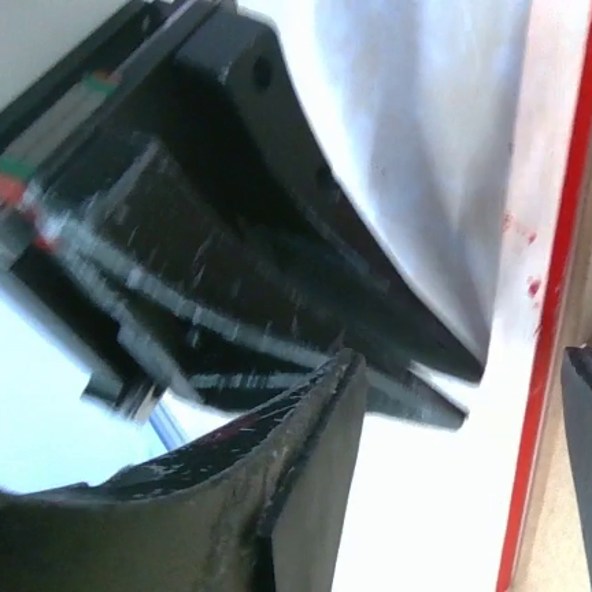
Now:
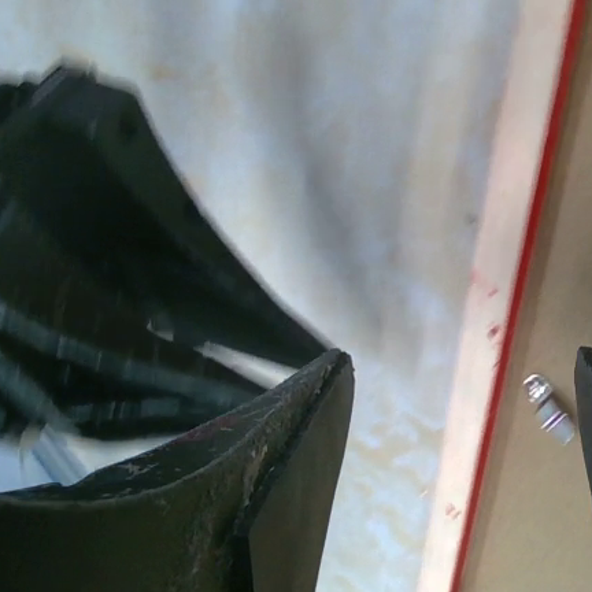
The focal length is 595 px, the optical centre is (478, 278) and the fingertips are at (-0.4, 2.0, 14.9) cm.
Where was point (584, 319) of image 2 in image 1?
out of view
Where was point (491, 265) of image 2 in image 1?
[529, 200]
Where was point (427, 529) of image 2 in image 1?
[478, 515]
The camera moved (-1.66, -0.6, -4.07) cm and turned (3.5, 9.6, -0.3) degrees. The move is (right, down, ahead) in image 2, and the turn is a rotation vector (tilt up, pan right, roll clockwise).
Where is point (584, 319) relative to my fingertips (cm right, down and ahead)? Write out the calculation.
In image 1: out of view, so can't triangulate
Estimated depth: about 17.9 cm
Right of the camera = (x - centre x) * depth / focal length = (584 - 478) * 17.9 / 595 = 3.2 cm
Down from the camera = (y - centre y) * depth / focal length = (319 - 278) * 17.9 / 595 = 1.2 cm
From the fingertips = (right, down, depth) - fingertips = (3.2, 1.2, 17.9) - (-0.4, 2.0, 14.9) = (3.6, -0.8, 3.0) cm
Would closing now pinch that exact spot? no
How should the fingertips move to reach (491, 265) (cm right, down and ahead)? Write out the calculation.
In image 1: (529, 200)
Lens distortion: small
Corrected for the turn = (529, 200) rotated by (-3.5, -9.6, 0.3) degrees = (429, 237)
Disparity in x = 429 - 491 = -62 px
Pixels from centre = 429 - 478 = -49 px
Depth = (focal length * move right - pixels from centre * move ahead) / disparity = (595 * (-1.66) - (-49) * (-4.07)) / (-62) = (-987.7 - 199.43) / (-62) = -1187.13 / (-62) = 19.1 cm
Right of the camera = (x - centre x) * depth / focal length = (491 - 478) * 19.1 / 595 = 0.4 cm
Down from the camera = (y - centre y) * depth / focal length = (265 - 278) * 19.1 / 595 = -0.4 cm
From the fingertips = (right, down, depth) - fingertips = (0.4, -0.4, 19.1) - (-0.4, 2.0, 14.9) = (0.8, -2.4, 4.2) cm
Would closing now pinch that exact spot? no
